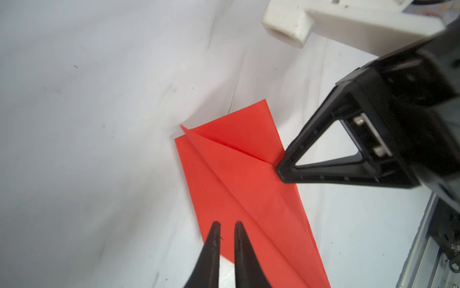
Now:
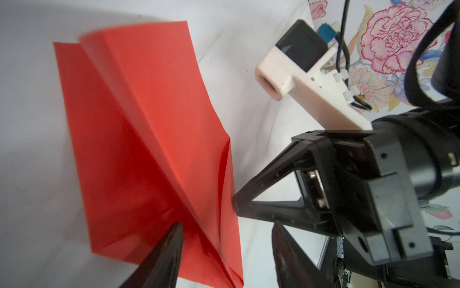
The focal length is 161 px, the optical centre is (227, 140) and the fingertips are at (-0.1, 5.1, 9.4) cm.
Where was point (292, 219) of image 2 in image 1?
[345, 176]
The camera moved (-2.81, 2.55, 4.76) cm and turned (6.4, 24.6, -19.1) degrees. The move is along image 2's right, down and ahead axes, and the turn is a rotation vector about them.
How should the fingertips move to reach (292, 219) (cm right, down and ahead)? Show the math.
Same point in image 1: (345, 176)
Lens distortion: small
Without the rotation = (345, 176) rotated by (-6.4, -24.6, 19.1) degrees = (246, 209)
Parallax in x = 246 - 292 = -46 px
Pixels from centre = 246 - 227 = 19 px
Depth = (focal length × move right - pixels from centre × move ahead) / parallax = (161 × (-2.81) - 19 × 4.76) / (-46) = (-452.41 - 90.44) / (-46) = -542.85 / (-46) = 11.8 cm
Right of the camera ≈ 4.7 cm
Down from the camera ≈ 5.4 cm
Offset = (right, down, depth) - fingertips = (4.7, 5.4, 11.8) - (-0.1, 5.1, 9.4) = (4.8, 0.3, 2.4) cm
If I closed now, would that point be between the fingertips? no
